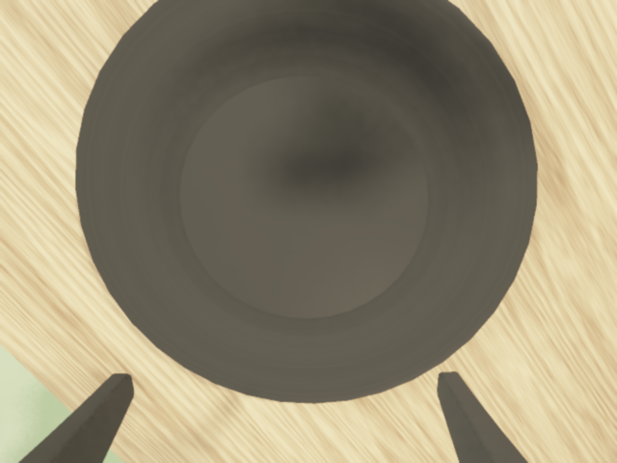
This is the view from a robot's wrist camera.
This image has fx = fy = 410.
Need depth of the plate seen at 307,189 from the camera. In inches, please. 9.9
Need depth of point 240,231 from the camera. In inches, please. 10.3
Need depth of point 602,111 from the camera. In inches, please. 9.1
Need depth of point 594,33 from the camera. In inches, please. 8.6
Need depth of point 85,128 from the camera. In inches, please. 9.0
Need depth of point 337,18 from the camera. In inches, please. 8.4
